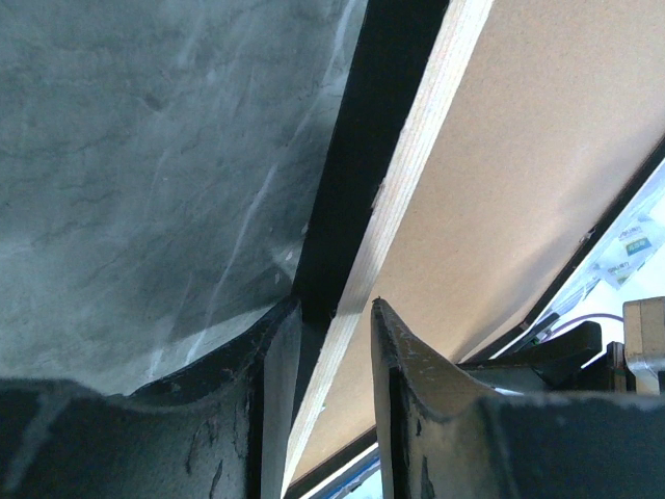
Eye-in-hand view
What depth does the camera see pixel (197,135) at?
9.3 centimeters.
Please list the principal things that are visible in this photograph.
The photograph shows two dark gripper fingers, a grey marbled surface, a black strip with a pale edge, a brown panel, and a clear plastic bag with a label.
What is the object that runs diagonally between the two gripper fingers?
It is a strip with a pale, wood-like edge and a black side.
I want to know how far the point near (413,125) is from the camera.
10.9 centimeters.
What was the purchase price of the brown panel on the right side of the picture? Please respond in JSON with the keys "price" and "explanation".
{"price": null, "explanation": "The purchase price of the brown panel cannot be determined from the photograph."}
